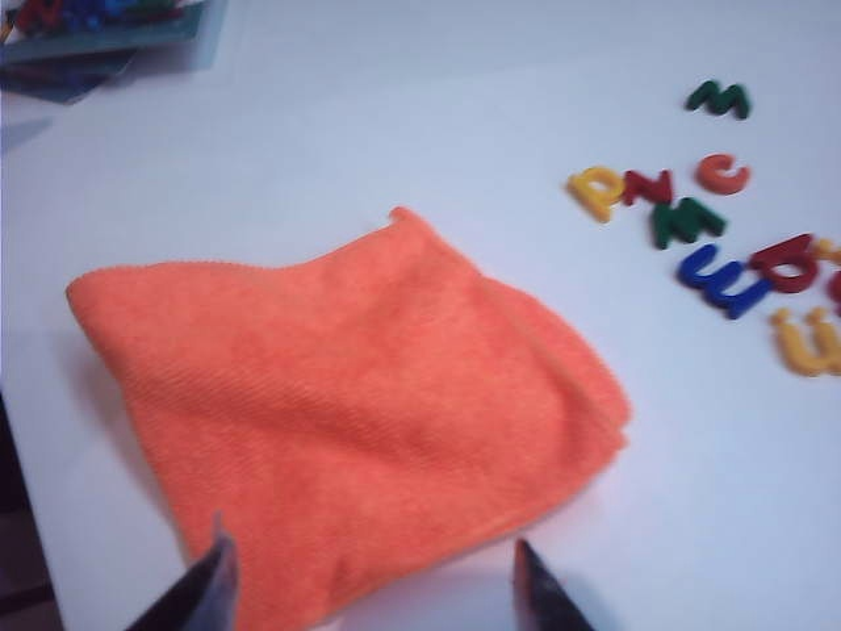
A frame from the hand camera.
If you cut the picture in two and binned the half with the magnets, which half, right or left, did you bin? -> right
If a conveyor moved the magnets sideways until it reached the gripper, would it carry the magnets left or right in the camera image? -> left
